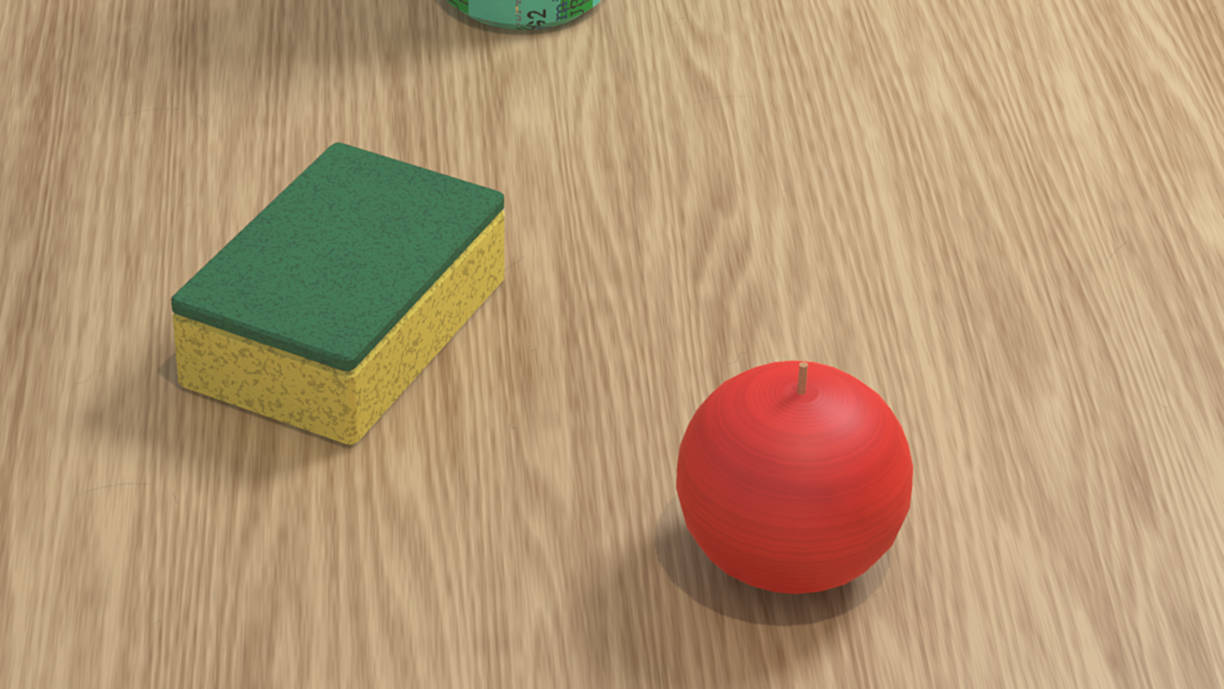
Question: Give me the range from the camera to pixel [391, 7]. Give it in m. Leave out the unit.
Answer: 1.110

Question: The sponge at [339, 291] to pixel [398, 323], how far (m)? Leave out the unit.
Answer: 0.022

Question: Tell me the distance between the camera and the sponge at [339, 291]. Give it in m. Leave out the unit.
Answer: 0.901

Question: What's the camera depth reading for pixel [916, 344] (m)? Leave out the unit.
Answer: 0.946

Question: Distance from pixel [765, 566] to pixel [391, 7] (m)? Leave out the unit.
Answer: 0.377

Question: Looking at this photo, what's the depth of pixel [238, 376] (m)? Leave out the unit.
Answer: 0.900

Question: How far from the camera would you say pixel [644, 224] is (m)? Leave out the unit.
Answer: 0.997

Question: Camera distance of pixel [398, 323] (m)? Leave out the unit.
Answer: 0.900

